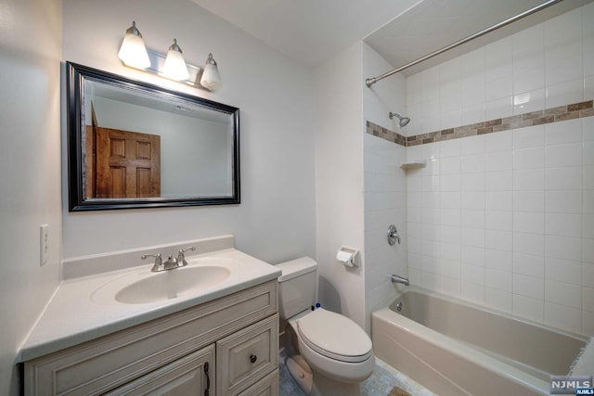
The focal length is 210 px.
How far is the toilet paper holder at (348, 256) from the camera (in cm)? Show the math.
Opposite edges: (336, 257), (358, 257)
Real span ≈ 16.8 cm
Span in the image = 358 - 336 = 22 px
Depth = focal length × real span / span in the image = 210 × 16.8 / 22 = 160.4 cm
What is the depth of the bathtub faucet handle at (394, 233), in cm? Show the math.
Opposite edges: (389, 225), (395, 244)
Real span ≈ 17.4 cm
Span in the image = √((395 - 389)² + (244 - 225)²) = 20 px
Depth = focal length × real span / span in the image = 210 × 17.4 / 20 = 182.7 cm
